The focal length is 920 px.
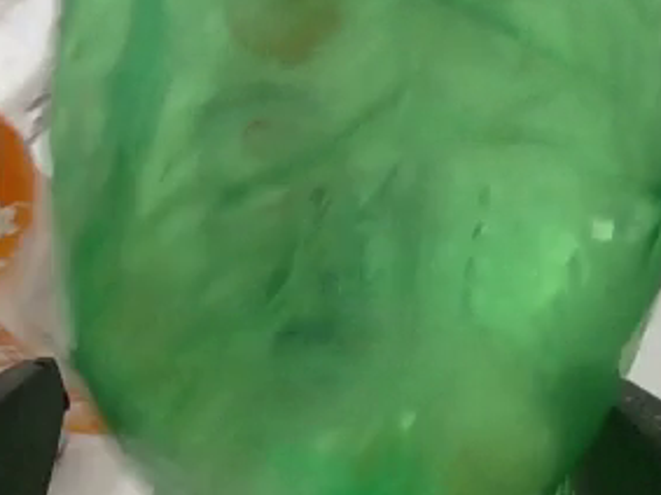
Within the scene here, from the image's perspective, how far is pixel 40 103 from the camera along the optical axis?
0.50m

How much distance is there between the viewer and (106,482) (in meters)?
0.40

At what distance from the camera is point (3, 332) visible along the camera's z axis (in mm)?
298

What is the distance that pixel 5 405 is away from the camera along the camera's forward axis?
12.7 centimetres

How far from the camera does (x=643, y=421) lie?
11.7cm
